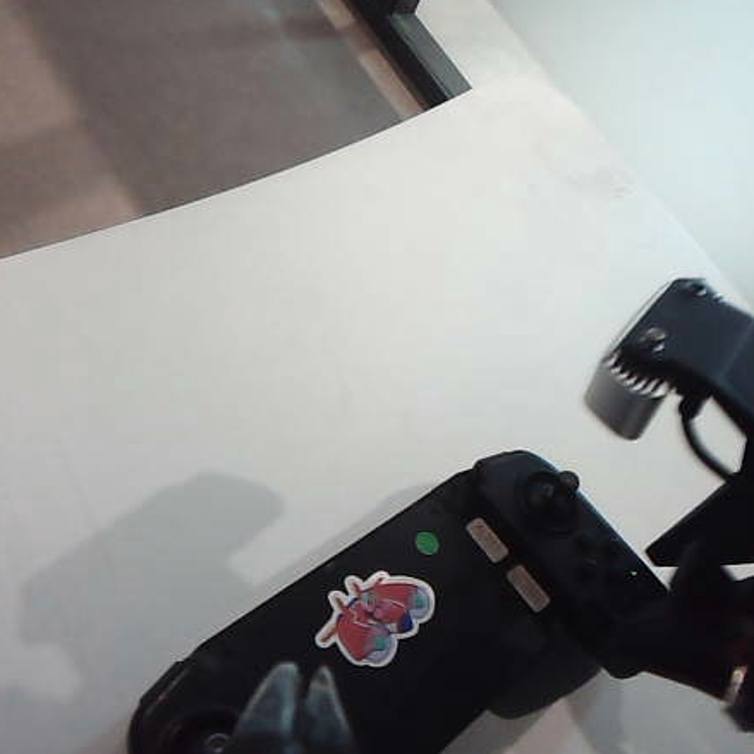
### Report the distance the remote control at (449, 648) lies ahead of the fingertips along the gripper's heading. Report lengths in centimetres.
It's 15.0 centimetres.

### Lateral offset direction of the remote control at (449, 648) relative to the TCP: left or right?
Hmm, right.

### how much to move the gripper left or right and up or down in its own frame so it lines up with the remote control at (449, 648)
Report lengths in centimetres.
You'd move 3.5 centimetres right and 15.1 centimetres down.

